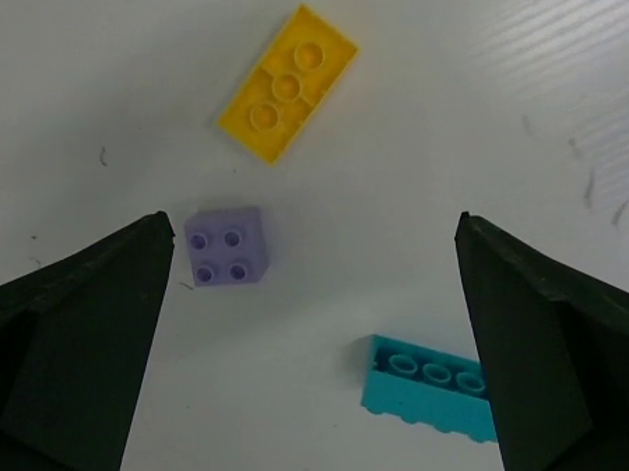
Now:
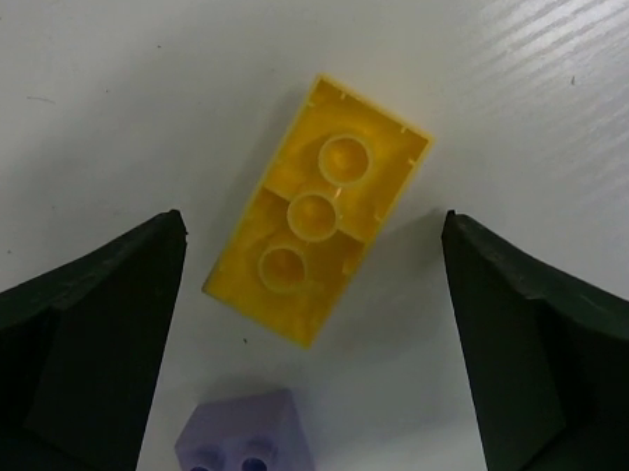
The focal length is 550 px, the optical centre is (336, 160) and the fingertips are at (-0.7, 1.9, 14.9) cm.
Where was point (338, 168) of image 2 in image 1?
[305, 62]
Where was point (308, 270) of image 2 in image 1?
[280, 119]
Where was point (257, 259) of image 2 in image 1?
[250, 109]
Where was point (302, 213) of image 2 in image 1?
[280, 85]
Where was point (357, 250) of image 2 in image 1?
[308, 111]
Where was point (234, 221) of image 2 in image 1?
[238, 87]
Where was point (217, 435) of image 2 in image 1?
[210, 221]
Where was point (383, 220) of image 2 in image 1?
[326, 93]
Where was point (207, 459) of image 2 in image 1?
[203, 232]
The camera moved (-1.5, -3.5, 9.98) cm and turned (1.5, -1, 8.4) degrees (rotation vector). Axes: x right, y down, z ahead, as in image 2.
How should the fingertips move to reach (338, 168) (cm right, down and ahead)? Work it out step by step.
Same point in image 1: (305, 62)
Lens distortion: small
Corrected for the turn = (305, 62) rotated by (-1.5, 1, -8.4) degrees = (302, 82)
Shift in y = 82 − 168 = -86 px
Pixels from centre = 82 − 160 = -78 px
Depth = (focal length × move down − pixels from centre × move ahead) ÷ shift = (550 × (-3.5) − (-78) × 9.98) ÷ (-86) = (-1925 − (-778.44)) ÷ (-86) = -1146.56 ÷ (-86) = 13.3 cm
Right of the camera = (x − centre x) × depth ÷ focal length = (338 − 336) × 13.3 ÷ 550 = 0.0 cm
Down from the camera = (y − centre y) × depth ÷ focal length = (168 − 160) × 13.3 ÷ 550 = 0.2 cm
From the fingertips = (right, down, depth) − fingertips = (0.0, 0.2, 13.3) − (-0.7, 1.9, 14.9) = (0.7, -1.7, -1.6) cm
Is that point where the fingertips would close? no
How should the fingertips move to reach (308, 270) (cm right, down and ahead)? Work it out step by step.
Same point in image 1: (280, 119)
Lens distortion: small
Corrected for the turn = (280, 119) rotated by (-1.5, 1, -8.4) degrees = (285, 141)
Shift in y = 141 − 270 = -129 px
Pixels from centre = 141 − 160 = -19 px
Depth = (focal length × move down − pixels from centre × move ahead) ÷ shift = (550 × (-3.5) − (-19) × 9.98) ÷ (-129) = (-1925 − (-189.62)) ÷ (-129) = -1735.38 ÷ (-129) = 13.5 cm
Right of the camera = (x − centre x) × depth ÷ focal length = (308 − 336) × 13.5 ÷ 550 = -0.7 cm
Down from the camera = (y − centre y) × depth ÷ focal length = (270 − 160) × 13.5 ÷ 550 = 2.7 cm
From the fingertips = (right, down, depth) − fingertips = (-0.7, 2.7, 13.5) − (-0.7, 1.9, 14.9) = (0.0, 0.8, -1.4) cm
Is that point where the fingertips would close? yes
